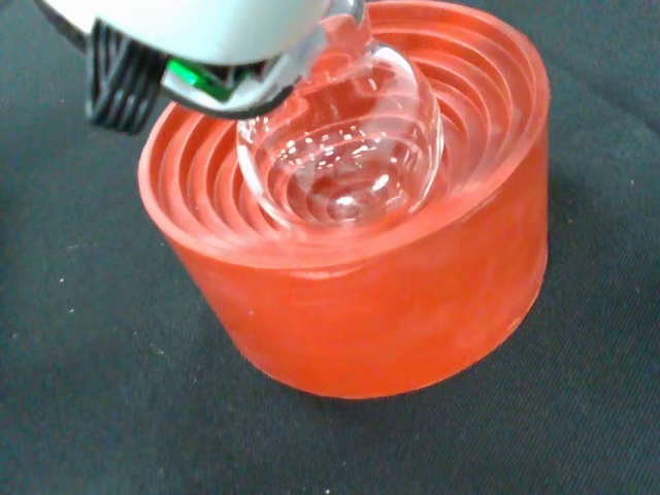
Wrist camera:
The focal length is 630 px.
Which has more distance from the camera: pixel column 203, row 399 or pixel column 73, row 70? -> Pixel column 73, row 70
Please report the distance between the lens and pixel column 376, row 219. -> 14.1 cm
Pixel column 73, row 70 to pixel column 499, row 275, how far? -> 25.8 cm
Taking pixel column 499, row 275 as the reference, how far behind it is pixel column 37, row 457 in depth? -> 2.7 cm
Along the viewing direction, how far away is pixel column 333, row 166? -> 14.3 cm
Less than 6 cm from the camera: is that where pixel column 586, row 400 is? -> No
